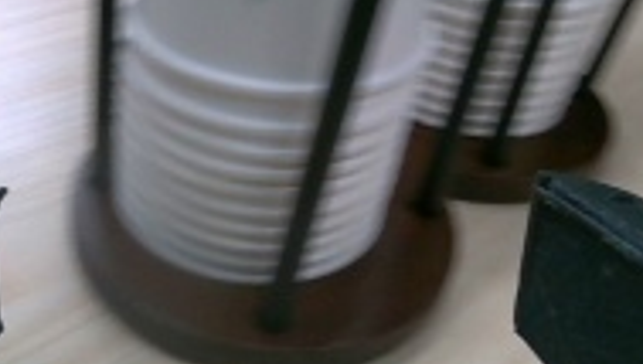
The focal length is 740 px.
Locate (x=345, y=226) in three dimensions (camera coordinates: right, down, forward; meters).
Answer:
(0.005, 0.010, 0.181)

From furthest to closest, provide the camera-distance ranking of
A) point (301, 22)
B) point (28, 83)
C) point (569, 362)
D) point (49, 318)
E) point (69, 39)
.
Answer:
point (69, 39) → point (28, 83) → point (49, 318) → point (301, 22) → point (569, 362)

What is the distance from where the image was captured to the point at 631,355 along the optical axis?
0.274 feet

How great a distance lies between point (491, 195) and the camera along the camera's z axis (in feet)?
0.794

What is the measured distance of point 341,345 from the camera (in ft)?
0.569

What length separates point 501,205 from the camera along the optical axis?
0.244 meters

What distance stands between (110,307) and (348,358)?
60mm

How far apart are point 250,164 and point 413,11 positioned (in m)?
0.046

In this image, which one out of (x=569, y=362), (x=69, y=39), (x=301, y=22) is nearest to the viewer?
(x=569, y=362)

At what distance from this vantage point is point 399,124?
0.173 meters

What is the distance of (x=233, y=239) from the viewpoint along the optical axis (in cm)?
17.2

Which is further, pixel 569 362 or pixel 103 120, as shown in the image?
pixel 103 120

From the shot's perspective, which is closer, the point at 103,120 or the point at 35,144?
the point at 103,120

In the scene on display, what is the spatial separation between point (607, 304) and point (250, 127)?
0.084 meters

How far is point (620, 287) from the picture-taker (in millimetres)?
85

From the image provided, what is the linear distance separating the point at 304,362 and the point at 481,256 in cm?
7.3

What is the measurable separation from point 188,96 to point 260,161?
2.1 centimetres

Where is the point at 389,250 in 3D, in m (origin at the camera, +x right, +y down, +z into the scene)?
(0.017, 0.018, 0.201)

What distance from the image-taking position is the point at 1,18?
0.937 feet

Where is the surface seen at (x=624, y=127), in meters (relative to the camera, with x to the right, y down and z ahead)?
(0.110, -0.021, 0.299)

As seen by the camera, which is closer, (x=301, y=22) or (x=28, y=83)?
(x=301, y=22)

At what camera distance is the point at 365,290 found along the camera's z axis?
18.8 centimetres

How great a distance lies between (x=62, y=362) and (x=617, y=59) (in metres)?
0.275
